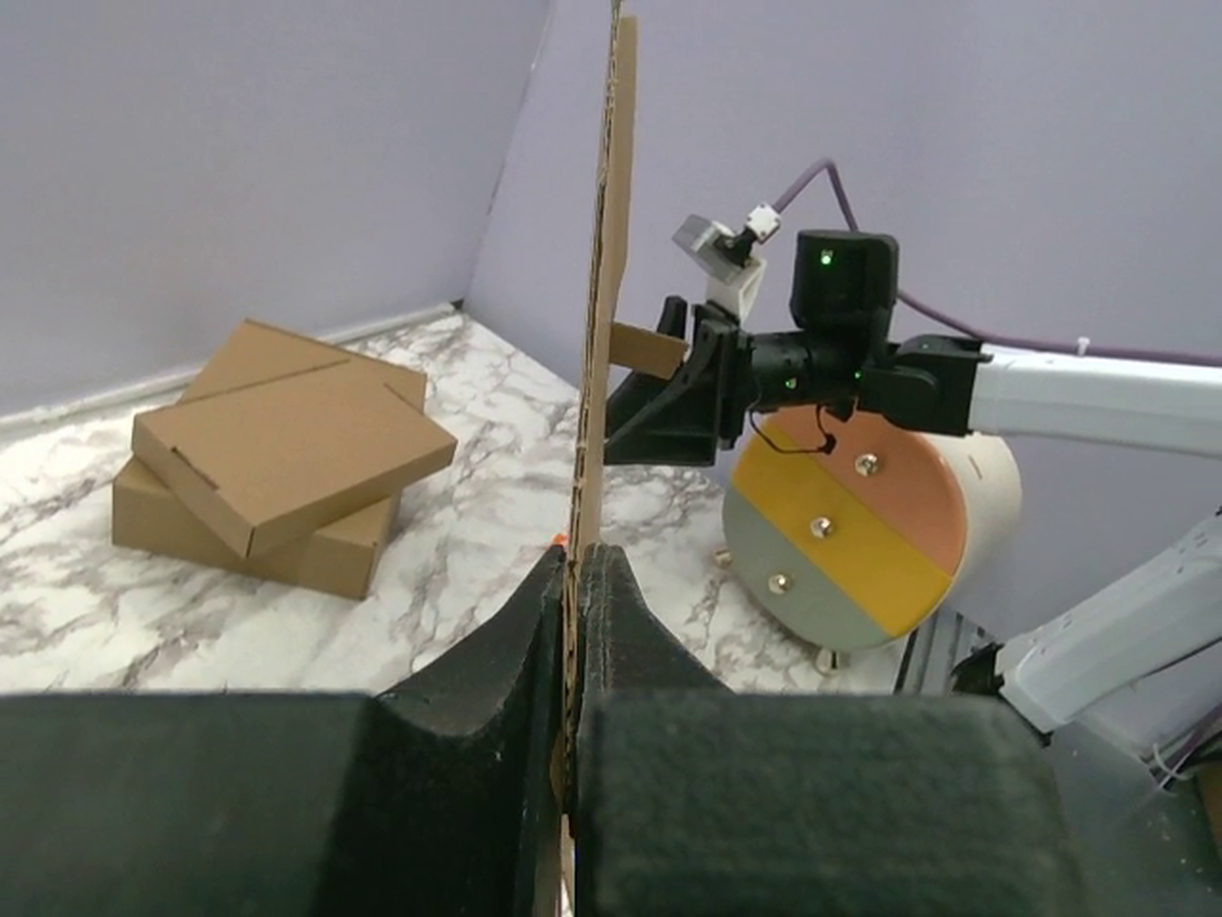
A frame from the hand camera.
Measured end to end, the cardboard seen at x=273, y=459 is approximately 8.0 inches.
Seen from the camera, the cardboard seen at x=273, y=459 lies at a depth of 21.3 inches.
